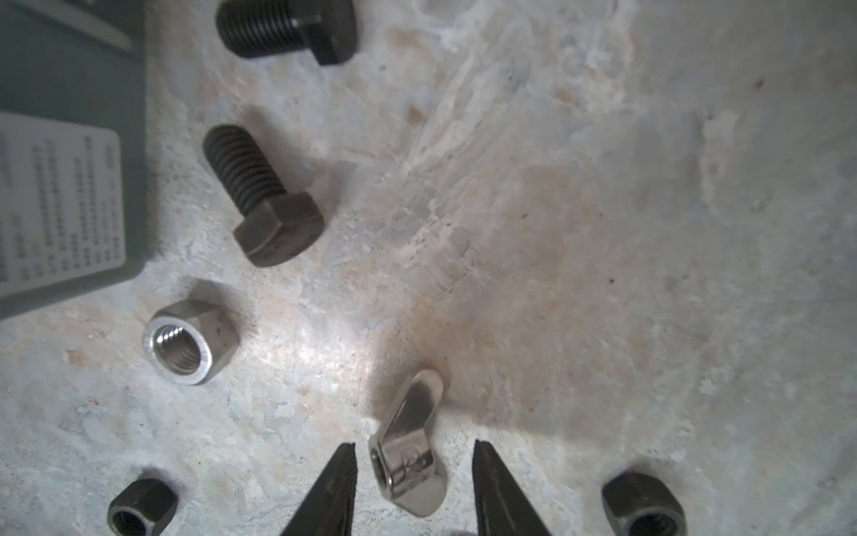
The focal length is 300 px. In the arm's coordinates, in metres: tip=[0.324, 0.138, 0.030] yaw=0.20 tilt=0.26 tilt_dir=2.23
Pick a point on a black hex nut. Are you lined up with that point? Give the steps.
Black hex nut: at (141, 510)
Where the gripper would land: (409, 461)
Error right in the image ≈ -0.112 m
Error up in the image ≈ -0.039 m
Image right, in the arm's axes = (cos(yaw), sin(yaw)) = (cos(0.20), sin(0.20)) = (0.980, 0.199)
Image up, in the arm's axes = (-sin(yaw), cos(yaw)) = (-0.199, 0.980)
Move = error right × image right + error up × image up = -0.112 × (0.980, 0.199) + (-0.039) × (-0.199, 0.980) = (-0.102, -0.061) m
Goal = tip + move = (0.324, 0.138) + (-0.102, -0.061) = (0.222, 0.077) m
Length of the move = √((-0.102)² + (-0.061)²) = 0.119 m
Lined up (within 0.02 m)? 0.119 ≥ 0.02, so no
